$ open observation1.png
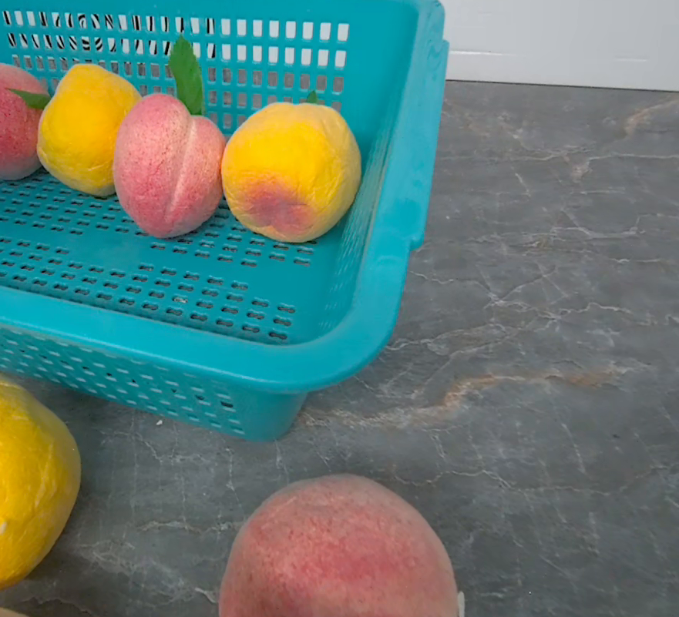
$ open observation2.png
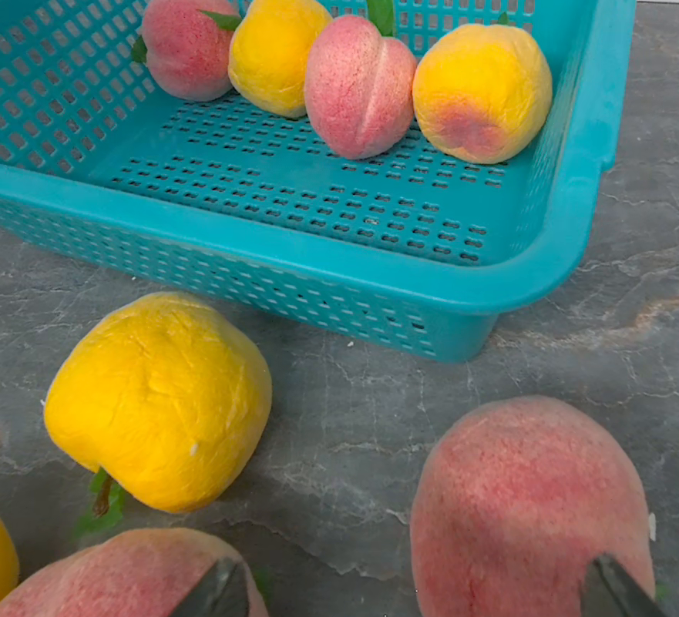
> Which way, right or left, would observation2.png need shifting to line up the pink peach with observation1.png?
left
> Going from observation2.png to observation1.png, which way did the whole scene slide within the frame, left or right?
left
